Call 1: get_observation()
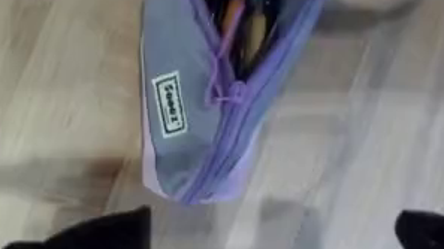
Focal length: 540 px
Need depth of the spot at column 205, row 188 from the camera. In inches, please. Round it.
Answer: 14 inches
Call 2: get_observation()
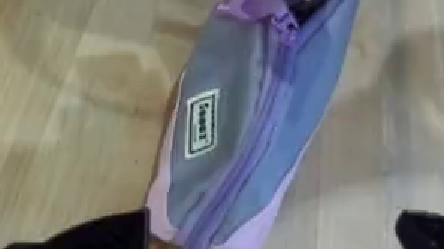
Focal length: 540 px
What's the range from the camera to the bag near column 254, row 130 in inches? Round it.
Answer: 11 inches
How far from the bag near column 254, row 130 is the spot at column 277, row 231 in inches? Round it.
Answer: 4 inches
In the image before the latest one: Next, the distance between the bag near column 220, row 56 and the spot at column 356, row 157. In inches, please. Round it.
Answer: 6 inches
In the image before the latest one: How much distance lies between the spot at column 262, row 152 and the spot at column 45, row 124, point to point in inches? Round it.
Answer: 6 inches
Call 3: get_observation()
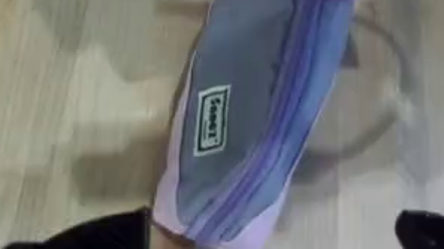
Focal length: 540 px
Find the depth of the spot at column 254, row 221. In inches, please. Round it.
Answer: 12 inches
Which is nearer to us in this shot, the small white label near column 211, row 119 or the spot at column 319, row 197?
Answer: the small white label near column 211, row 119
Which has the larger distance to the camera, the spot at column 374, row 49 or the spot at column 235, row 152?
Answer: the spot at column 374, row 49
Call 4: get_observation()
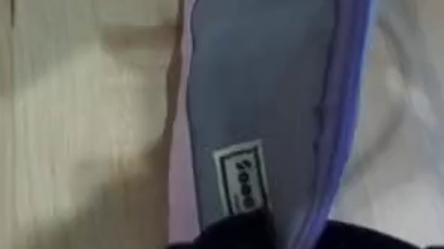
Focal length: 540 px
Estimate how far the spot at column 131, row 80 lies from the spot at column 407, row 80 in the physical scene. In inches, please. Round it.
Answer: 7 inches
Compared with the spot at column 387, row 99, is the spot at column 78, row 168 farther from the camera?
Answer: nope
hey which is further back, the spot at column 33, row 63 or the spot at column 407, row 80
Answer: the spot at column 407, row 80
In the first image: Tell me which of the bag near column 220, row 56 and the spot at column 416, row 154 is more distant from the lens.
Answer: the spot at column 416, row 154
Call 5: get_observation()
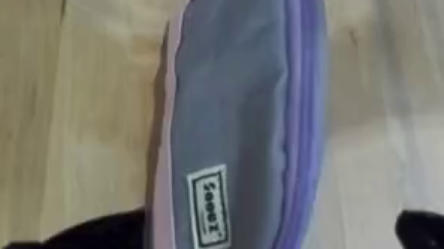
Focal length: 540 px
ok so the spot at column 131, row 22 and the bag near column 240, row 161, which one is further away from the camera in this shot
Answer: the spot at column 131, row 22
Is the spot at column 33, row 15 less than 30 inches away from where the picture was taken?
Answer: yep
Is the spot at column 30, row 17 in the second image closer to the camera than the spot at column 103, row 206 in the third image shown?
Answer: nope
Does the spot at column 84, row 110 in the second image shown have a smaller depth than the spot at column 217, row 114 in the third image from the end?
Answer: nope
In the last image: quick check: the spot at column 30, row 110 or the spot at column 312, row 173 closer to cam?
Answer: the spot at column 312, row 173
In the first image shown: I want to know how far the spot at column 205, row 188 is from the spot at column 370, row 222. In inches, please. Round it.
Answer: 6 inches
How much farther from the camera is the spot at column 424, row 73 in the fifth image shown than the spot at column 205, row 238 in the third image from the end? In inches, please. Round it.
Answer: 6 inches
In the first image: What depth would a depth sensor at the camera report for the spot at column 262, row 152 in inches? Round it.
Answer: 16 inches
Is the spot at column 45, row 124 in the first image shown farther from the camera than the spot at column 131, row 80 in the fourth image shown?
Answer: yep
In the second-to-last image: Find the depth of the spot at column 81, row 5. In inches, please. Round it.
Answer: 11 inches
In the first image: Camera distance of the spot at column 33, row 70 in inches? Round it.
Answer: 15 inches
